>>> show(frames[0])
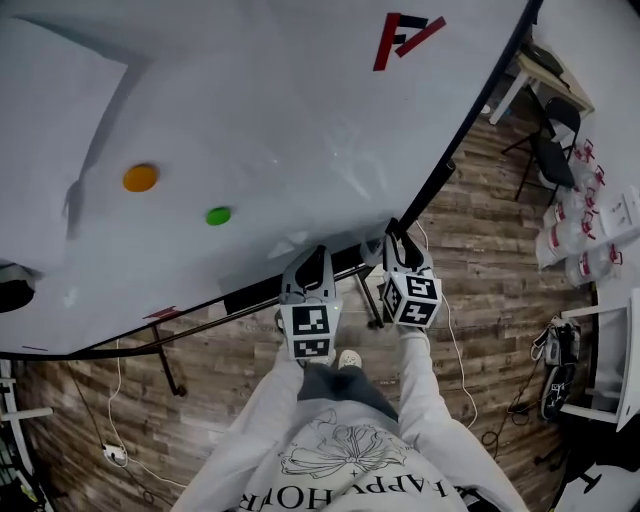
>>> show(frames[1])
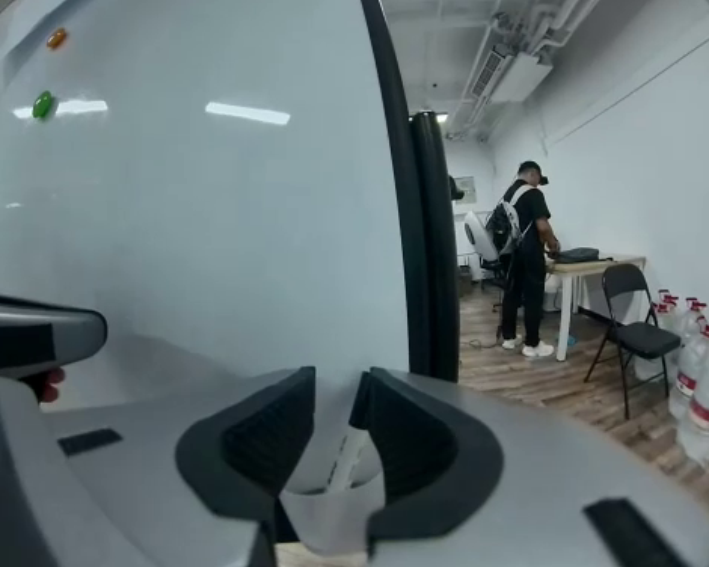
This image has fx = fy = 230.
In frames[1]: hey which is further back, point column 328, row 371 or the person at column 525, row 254 The person at column 525, row 254.
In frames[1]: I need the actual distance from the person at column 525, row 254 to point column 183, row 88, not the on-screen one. About 229.5 centimetres.
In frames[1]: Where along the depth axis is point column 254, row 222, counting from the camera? About 13.8 centimetres.
